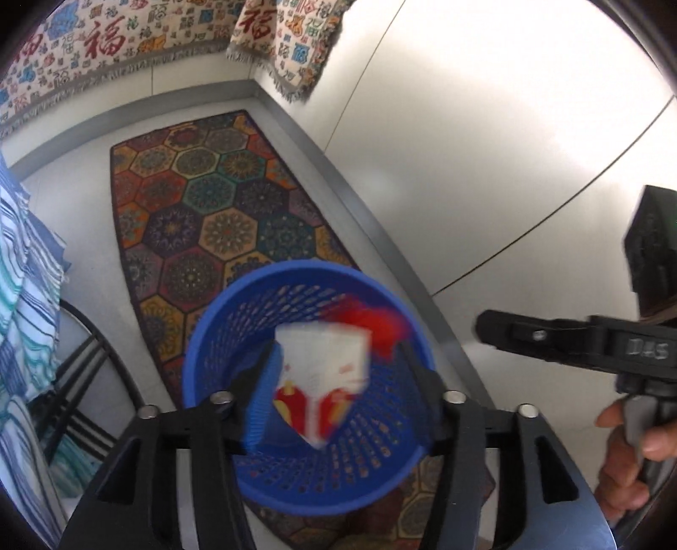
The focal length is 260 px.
- Let me know the depth of the spot at pixel (x=276, y=65).
[A] 25.5 centimeters [B] 47.6 centimeters
- [B] 47.6 centimeters
- Let me know the depth of the patterned hexagon rug located at (x=220, y=203).
[A] 28.4 centimeters [B] 53.4 centimeters
- [B] 53.4 centimeters
- Let me know the depth of the spot at pixel (x=238, y=445).
[A] 13.6 centimeters [B] 6.8 centimeters
- [B] 6.8 centimeters
- Let me know the depth of the spot at pixel (x=306, y=223).
[A] 101.7 centimeters [B] 34.7 centimeters [C] 59.4 centimeters [D] 20.3 centimeters
- [C] 59.4 centimeters
- Let me know the depth of the spot at pixel (x=307, y=83).
[A] 80.4 centimeters [B] 46.8 centimeters
- [B] 46.8 centimeters
- Let me know the depth of the spot at pixel (x=166, y=212).
[A] 80.0 centimeters [B] 134.5 centimeters [C] 28.3 centimeters [D] 47.6 centimeters
- [D] 47.6 centimeters
